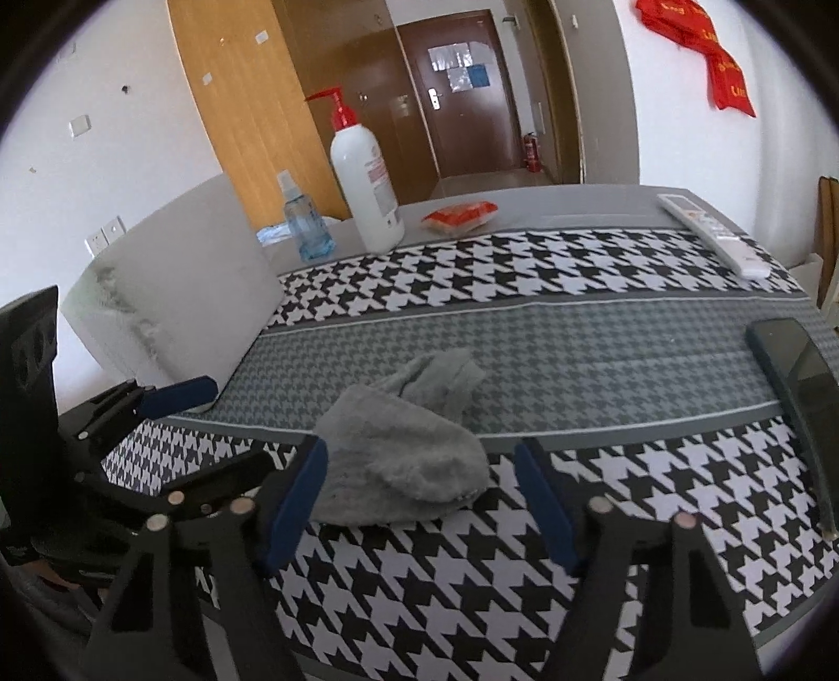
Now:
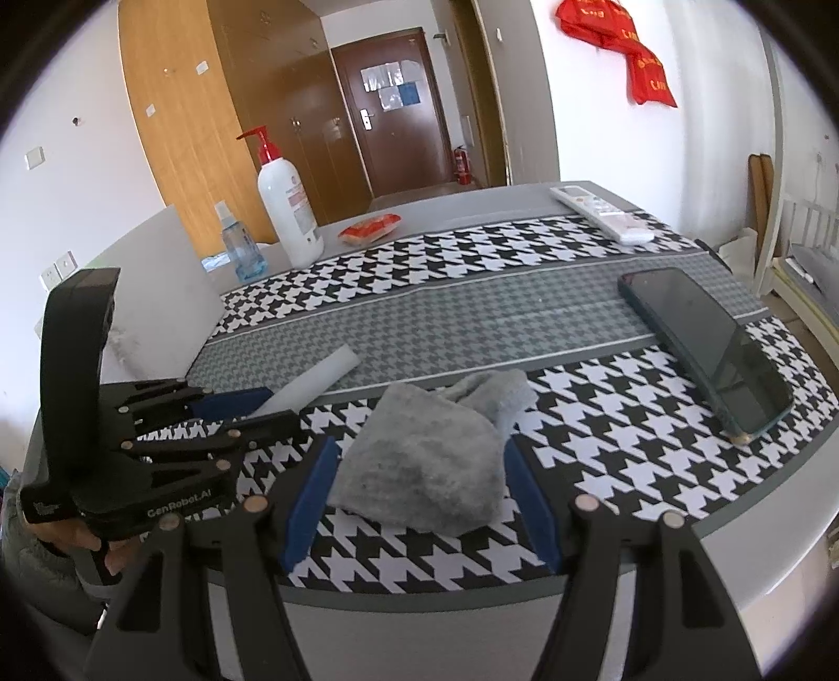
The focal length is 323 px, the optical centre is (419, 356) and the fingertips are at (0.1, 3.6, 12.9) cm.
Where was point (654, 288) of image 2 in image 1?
[780, 342]
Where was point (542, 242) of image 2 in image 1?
[661, 261]
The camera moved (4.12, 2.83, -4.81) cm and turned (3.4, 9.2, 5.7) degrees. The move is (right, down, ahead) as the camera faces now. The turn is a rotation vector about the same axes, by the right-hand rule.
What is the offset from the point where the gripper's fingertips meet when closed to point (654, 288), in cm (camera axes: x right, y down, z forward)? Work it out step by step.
In image 1: (780, 342)
Lens distortion: too large to triangulate
Depth by eye: about 19.5 cm
Right of the camera: about 18.1 cm
Down from the camera: about -5.2 cm
From the fingertips = (right, down, depth) - fingertips = (18.1, -5.2, 19.5) - (0.1, 3.6, 12.9) = (18.0, -8.8, 6.6) cm
Would the fingertips close on that exact spot? no
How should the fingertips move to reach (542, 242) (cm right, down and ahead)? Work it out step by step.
In image 1: (661, 261)
Lens distortion: too large to triangulate
Depth by eye: about 30.1 cm
Right of the camera: about 12.7 cm
Down from the camera: about -11.8 cm
From the fingertips = (right, down, depth) - fingertips = (12.7, -11.8, 30.1) - (0.1, 3.6, 12.9) = (12.6, -15.4, 17.2) cm
Would the fingertips close on that exact spot? no
